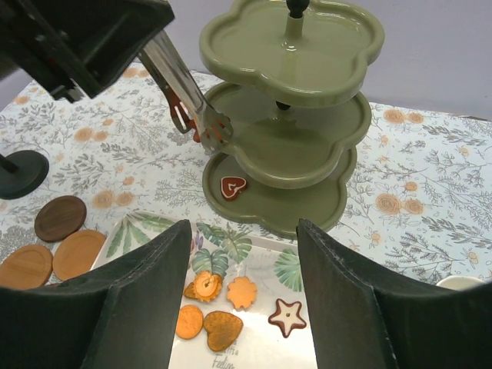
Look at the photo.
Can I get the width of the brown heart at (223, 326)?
Close to 1.9 inches.
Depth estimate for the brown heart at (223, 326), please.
About 15.8 inches from the camera.
